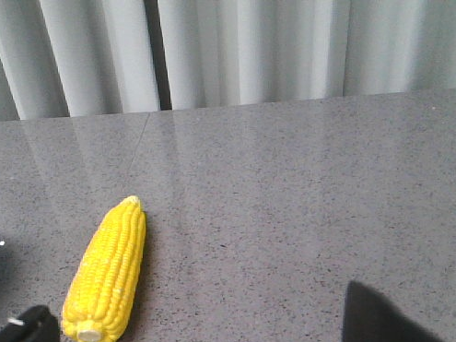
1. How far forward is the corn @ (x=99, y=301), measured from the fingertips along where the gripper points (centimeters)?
18.6
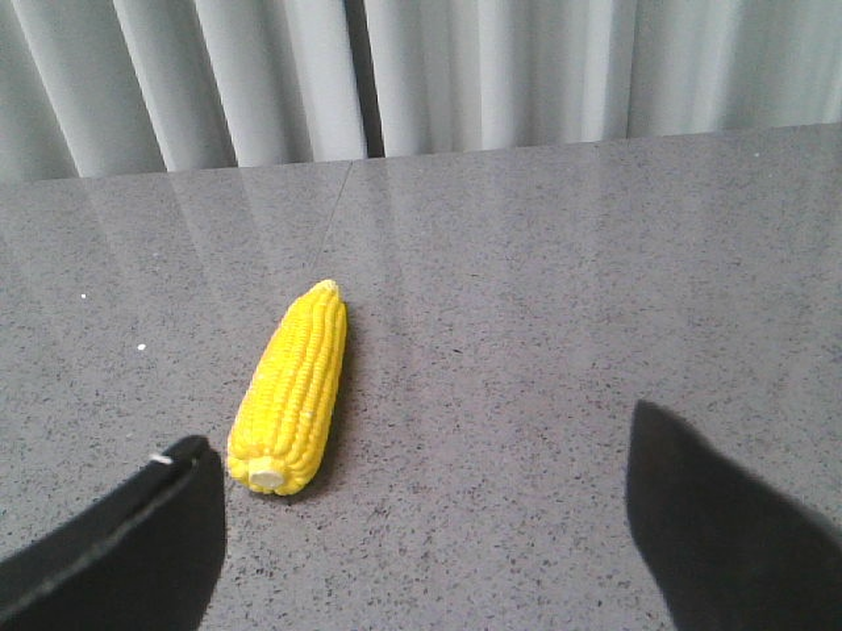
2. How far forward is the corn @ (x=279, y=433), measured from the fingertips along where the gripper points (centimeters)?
18.6
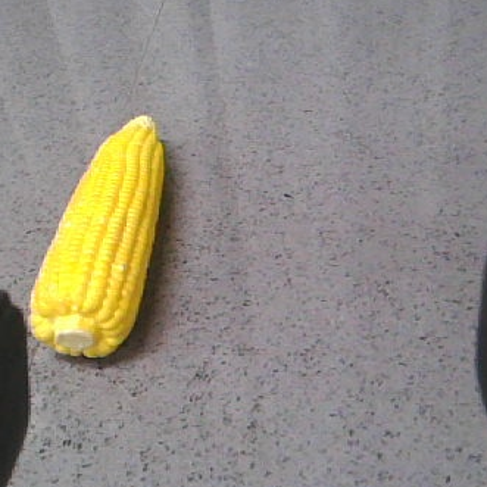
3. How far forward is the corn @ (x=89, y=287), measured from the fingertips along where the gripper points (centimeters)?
18.5
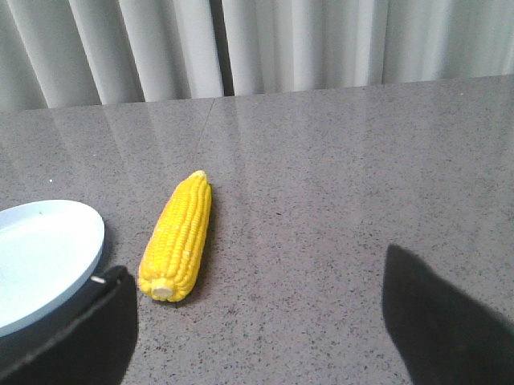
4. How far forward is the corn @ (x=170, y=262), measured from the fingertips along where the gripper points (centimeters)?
18.8
